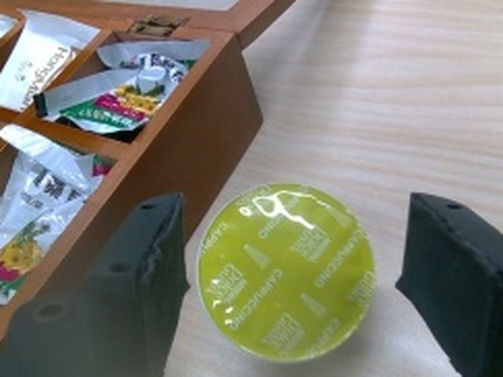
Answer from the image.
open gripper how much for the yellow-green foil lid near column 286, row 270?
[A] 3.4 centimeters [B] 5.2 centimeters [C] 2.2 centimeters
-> [B] 5.2 centimeters
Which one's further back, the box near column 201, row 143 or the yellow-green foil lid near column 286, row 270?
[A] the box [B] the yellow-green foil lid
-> [A] the box
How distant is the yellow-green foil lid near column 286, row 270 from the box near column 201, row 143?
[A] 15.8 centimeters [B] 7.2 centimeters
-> [B] 7.2 centimeters
